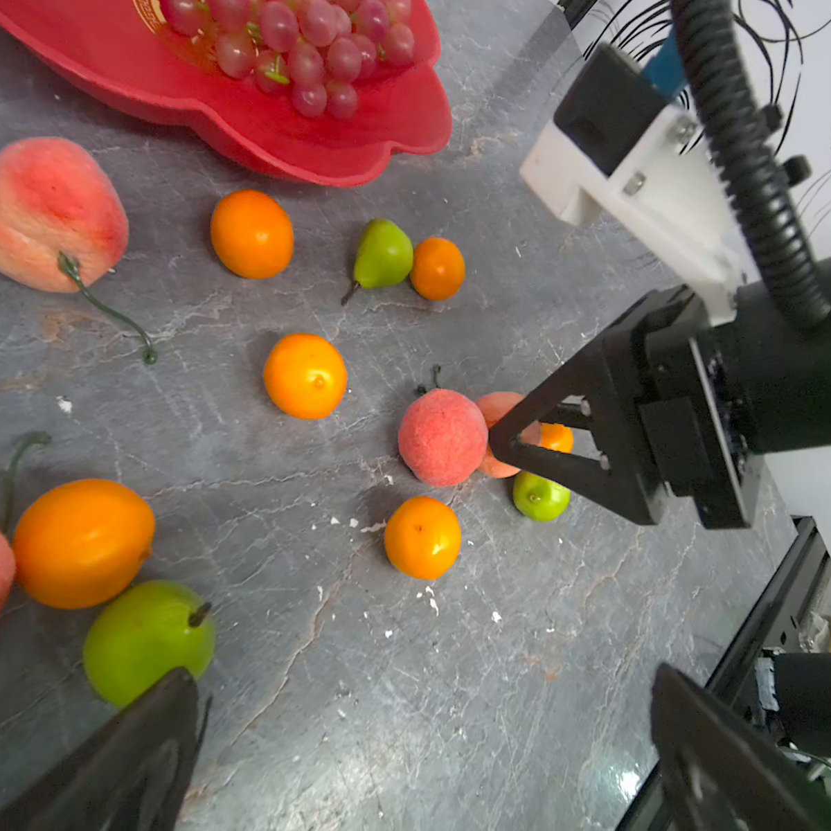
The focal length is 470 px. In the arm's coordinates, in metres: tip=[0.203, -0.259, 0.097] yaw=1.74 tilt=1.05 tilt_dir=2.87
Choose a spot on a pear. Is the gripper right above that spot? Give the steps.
Pear: pixel (146, 640)
Where the gripper would land: (261, 678)
Offset right in the image ≈ -0.042 m
Offset up in the image ≈ 0.010 m
Image right, in the arm's axes = (cos(yaw), sin(yaw)) = (cos(1.74), sin(1.74)) = (-0.168, 0.986)
Image up, in the arm's axes = (-sin(yaw), cos(yaw)) = (-0.986, -0.168)
Move = offset right × image right + offset up × image up = -0.042 × (-0.168, 0.986) + 0.010 × (-0.986, -0.168) = (-0.003, -0.043) m
Target = tip + move = (0.203, -0.259) + (-0.003, -0.043) = (0.200, -0.302) m
Length of the move = √((-0.003)² + (-0.043)²) = 0.043 m
Lined up (within 0.02 m)? 0.043 ≥ 0.02, so no
